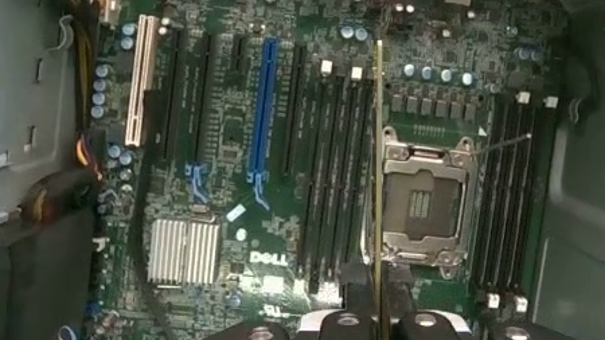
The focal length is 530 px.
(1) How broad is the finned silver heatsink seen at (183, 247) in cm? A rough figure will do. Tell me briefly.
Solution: Something like 5 cm.
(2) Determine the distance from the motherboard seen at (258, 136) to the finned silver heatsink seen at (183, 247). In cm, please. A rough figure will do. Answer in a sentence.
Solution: My estimate is 9 cm.
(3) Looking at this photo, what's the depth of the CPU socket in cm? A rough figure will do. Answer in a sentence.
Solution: It's 37 cm away.
